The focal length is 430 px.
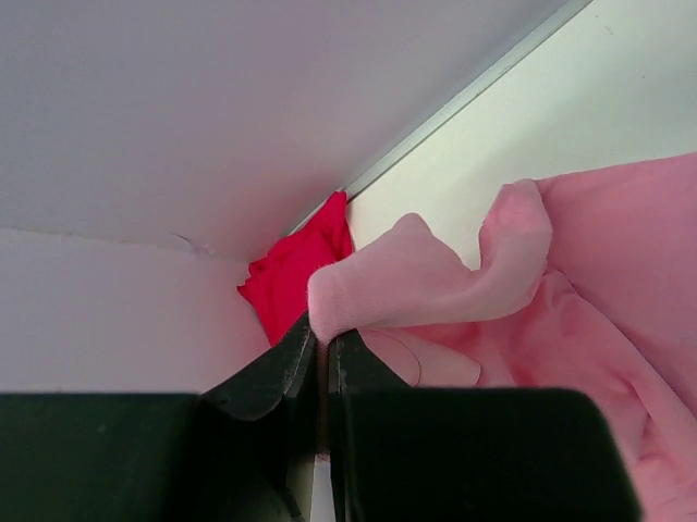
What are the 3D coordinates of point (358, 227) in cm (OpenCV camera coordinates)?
(2.2, -6.1, 64.4)

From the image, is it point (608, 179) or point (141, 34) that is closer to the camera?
point (141, 34)

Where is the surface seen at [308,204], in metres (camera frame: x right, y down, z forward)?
(-0.056, -0.099, 0.672)

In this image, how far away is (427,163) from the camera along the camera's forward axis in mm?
580

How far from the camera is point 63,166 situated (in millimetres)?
441

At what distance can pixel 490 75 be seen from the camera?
0.536m

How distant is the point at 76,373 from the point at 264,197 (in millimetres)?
320

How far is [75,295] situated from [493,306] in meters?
0.482

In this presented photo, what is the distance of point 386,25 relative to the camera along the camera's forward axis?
0.435 metres

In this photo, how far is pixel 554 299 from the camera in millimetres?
423

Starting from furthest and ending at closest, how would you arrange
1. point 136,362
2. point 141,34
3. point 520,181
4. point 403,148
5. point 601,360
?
point 403,148 > point 136,362 > point 520,181 > point 601,360 > point 141,34

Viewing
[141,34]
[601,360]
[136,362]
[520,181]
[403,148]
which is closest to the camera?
[141,34]

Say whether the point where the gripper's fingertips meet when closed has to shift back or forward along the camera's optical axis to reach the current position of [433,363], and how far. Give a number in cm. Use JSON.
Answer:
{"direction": "forward", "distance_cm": 5.1}

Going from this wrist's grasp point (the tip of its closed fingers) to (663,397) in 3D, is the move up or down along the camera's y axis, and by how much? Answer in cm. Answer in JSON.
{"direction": "down", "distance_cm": 9.7}

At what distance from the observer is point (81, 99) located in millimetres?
386

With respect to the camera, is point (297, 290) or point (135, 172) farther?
point (297, 290)

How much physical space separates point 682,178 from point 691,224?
0.138 ft

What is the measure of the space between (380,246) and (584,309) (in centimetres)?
31.7

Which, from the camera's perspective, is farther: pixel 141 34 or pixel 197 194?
pixel 197 194

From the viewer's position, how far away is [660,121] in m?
0.415

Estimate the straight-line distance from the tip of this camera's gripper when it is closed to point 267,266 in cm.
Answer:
58.3

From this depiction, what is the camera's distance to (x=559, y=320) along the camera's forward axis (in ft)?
1.364

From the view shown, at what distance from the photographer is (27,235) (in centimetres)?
49.1

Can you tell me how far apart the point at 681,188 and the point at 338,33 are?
0.354 m

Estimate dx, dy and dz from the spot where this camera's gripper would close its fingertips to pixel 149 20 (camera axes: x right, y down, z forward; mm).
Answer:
(-156, -223, 199)

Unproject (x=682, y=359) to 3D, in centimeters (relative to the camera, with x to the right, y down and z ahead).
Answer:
(30.0, 8.1, 37.3)

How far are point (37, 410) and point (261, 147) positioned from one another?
0.524 metres
